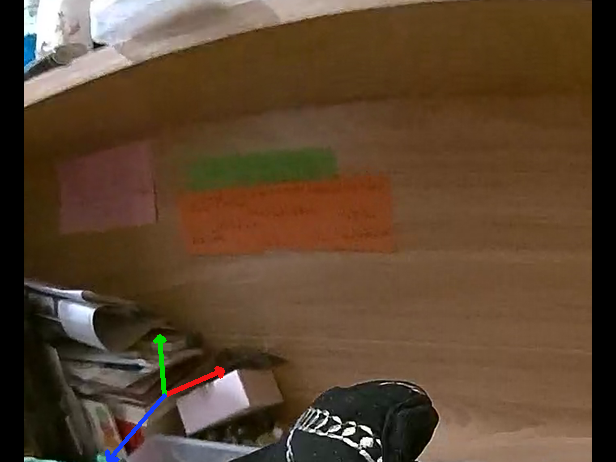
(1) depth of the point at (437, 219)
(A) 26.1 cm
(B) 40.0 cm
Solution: (B) 40.0 cm
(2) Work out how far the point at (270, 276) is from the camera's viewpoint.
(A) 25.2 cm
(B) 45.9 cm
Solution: (B) 45.9 cm
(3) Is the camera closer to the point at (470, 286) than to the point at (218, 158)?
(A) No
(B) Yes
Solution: (B) Yes
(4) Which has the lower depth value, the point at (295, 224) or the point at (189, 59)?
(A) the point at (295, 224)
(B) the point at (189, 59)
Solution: (B) the point at (189, 59)
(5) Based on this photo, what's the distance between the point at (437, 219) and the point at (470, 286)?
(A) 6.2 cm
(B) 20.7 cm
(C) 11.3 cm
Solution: (A) 6.2 cm
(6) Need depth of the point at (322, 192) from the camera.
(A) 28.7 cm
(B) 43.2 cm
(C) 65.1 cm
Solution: (B) 43.2 cm
